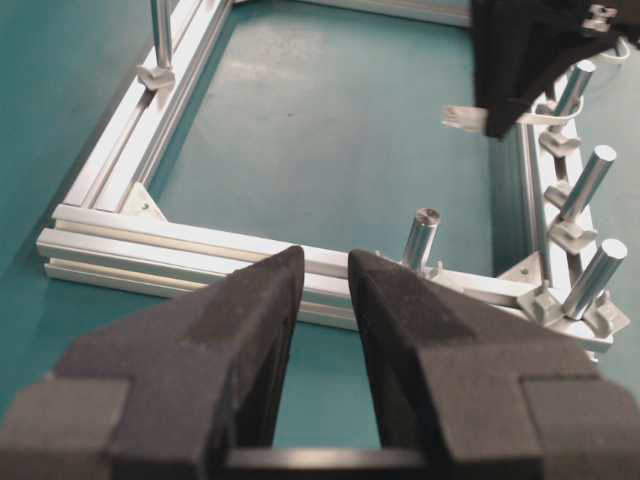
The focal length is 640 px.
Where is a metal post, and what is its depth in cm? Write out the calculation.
Position in the image: (594, 279)
Edge pixels: (583, 272), (605, 286)
Size in the image = sqrt((605 - 583)^2 + (286 - 272)^2) = 26 px
True size ≈ 1.2 cm
Distance = focal length * true size / size in the image = 640 * 1.2 / 26 = 29.5 cm
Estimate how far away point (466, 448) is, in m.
0.063
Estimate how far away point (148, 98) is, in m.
0.431
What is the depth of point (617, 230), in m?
0.421
